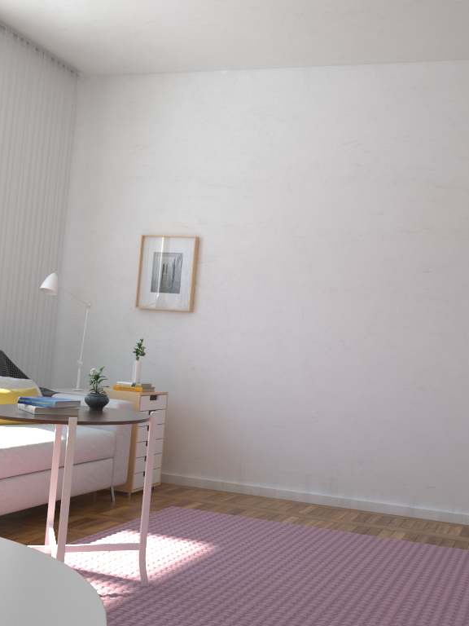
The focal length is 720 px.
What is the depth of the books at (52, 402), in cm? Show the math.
Edge pixels: (17, 400), (80, 404)
Real size ≈ 23.1 cm
Size in pixels = sqrt((80 - 17)^2 + (404 - 400)^2) = 63 px
Depth = focal length * real size / size in pixels = 720 * 23.1 / 63 = 264.0 cm
